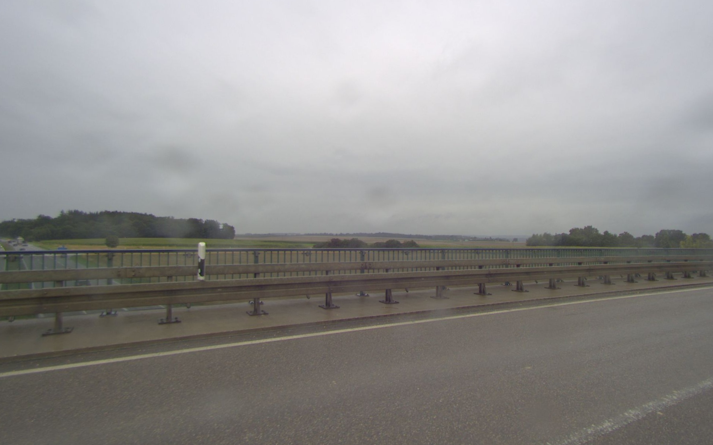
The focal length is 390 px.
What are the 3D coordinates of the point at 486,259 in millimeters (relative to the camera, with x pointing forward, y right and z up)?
(9223, 3095, -843)

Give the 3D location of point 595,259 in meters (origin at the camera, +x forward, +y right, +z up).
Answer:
(13.07, 8.15, -1.21)

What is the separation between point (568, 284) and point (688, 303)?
256cm

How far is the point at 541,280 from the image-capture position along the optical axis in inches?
435

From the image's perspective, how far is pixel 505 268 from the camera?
939 centimetres

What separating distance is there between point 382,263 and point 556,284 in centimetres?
538

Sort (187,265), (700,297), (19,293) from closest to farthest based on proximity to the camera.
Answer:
1. (19,293)
2. (187,265)
3. (700,297)

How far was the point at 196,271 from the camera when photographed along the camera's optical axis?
6.11 meters

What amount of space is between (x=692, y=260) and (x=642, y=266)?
3.87 m

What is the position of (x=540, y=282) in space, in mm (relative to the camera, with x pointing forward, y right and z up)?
(10568, 5058, -1579)

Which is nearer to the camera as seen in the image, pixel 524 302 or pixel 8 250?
pixel 8 250

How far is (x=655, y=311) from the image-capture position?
7.28 metres

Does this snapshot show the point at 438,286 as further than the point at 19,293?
Yes

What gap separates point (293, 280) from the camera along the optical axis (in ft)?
22.1

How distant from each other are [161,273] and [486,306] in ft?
19.1

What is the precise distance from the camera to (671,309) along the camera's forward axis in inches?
298

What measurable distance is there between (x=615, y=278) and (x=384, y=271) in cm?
883

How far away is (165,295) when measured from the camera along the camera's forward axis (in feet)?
18.7

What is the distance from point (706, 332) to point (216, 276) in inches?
294

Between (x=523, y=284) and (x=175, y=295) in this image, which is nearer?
(x=175, y=295)

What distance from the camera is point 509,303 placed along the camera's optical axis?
25.6 feet

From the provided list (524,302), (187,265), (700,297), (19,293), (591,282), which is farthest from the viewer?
(591,282)

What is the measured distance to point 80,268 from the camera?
545cm
